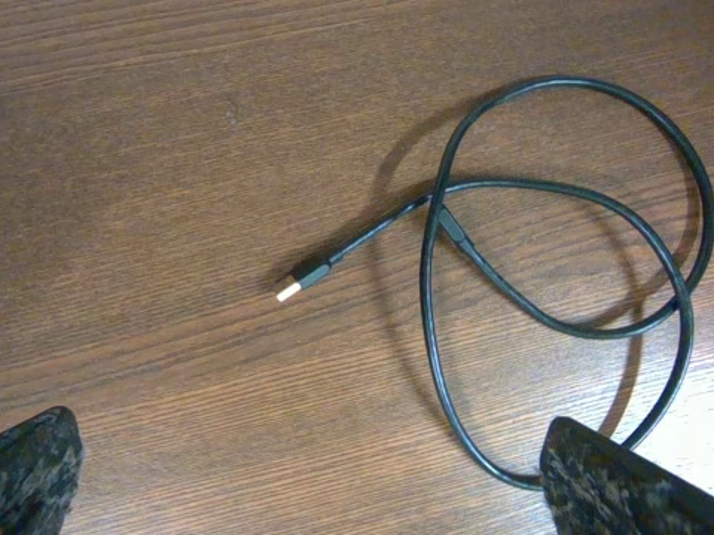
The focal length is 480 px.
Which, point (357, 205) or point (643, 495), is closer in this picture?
point (643, 495)

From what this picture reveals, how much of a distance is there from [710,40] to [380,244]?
0.230 meters

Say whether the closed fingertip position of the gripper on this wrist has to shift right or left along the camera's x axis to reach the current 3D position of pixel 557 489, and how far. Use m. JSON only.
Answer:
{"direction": "right", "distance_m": 0.046}

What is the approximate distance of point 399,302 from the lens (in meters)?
0.260

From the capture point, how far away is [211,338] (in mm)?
247

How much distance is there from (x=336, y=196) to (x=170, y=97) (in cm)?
10.6

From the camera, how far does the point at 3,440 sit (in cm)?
7.1

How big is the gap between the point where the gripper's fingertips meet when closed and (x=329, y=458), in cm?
16.6

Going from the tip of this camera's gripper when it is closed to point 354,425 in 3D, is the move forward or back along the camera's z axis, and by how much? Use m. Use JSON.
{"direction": "forward", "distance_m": 0.156}

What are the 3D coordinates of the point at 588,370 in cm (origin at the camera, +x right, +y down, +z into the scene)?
(12.4, 5.6, 26.8)

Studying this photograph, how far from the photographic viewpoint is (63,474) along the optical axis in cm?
8.4

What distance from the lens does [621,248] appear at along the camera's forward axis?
0.277m

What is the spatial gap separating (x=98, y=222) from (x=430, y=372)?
193mm

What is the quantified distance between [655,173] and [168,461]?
1.008 ft

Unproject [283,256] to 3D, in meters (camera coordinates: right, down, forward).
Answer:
(-0.040, -0.006, 0.255)

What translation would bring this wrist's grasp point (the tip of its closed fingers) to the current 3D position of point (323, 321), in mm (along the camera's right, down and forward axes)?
(-10, -5, 159)

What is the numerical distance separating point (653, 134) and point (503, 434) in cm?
18.9

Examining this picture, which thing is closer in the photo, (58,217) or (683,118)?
(58,217)

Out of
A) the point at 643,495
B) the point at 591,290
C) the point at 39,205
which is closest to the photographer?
the point at 643,495

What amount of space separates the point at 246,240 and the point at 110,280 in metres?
0.074

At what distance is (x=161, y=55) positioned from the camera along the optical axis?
0.258m

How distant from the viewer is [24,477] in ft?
0.235

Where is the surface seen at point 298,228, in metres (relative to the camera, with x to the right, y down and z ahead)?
(-0.032, -0.021, 0.257)

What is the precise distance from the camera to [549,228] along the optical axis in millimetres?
273

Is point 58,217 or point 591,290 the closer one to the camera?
point 58,217

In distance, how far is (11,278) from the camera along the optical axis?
0.781 feet

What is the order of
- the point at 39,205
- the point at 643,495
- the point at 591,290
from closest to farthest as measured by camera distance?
the point at 643,495 → the point at 39,205 → the point at 591,290
